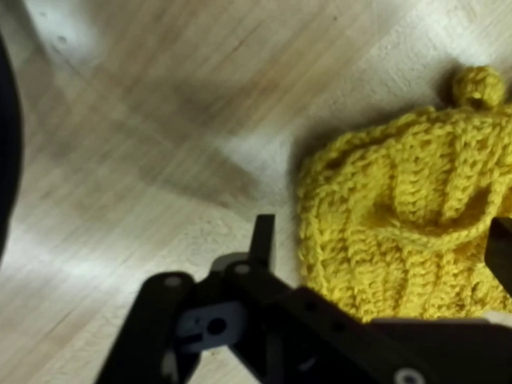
How wide is the small knitted knob seen at 478,88, so I know how far to open the claw? (Unit: millimeters) -> 21
Quick check: how far is the yellow cloth seen at 407,277 from the raised wrinkle seen at 434,240? (Unit: millimeters) -> 26
Which object, the yellow cloth seen at 407,277 or the wooden table seen at 184,223, has more distance to the camera? -> yellow cloth
